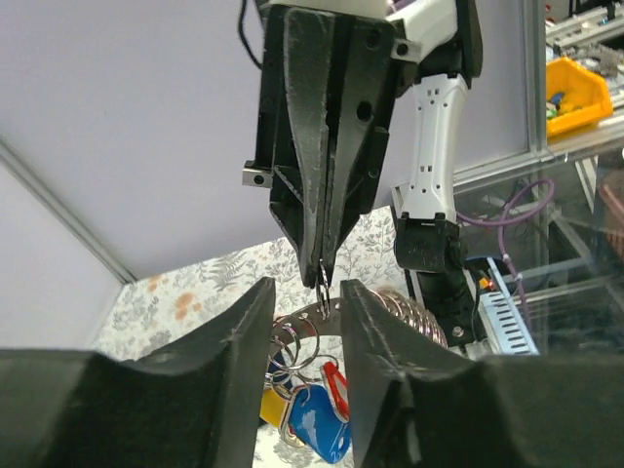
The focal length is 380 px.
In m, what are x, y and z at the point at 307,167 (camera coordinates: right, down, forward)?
(-0.003, -0.031, 0.161)

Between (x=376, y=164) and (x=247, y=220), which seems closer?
(x=376, y=164)

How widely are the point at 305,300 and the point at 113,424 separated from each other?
65.5cm

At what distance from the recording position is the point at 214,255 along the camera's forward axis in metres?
0.973

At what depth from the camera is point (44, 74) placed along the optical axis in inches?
27.51

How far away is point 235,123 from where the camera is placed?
752mm

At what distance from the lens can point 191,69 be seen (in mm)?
689

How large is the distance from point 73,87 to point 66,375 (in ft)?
2.832

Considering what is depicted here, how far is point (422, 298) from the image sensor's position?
57.7cm

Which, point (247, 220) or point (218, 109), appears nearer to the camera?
point (218, 109)

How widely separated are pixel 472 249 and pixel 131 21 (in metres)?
0.697

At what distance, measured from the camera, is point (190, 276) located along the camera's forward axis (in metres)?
0.894

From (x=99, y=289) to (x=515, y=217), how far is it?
942 millimetres

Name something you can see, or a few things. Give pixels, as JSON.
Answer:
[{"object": "silvery coiled ring", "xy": [405, 310]}]

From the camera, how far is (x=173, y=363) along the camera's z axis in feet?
0.215

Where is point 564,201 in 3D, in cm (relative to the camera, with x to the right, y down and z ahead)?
(41.8, -6.3, 62.8)

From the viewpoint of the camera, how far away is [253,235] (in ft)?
3.048

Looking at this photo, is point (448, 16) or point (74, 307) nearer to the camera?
point (448, 16)
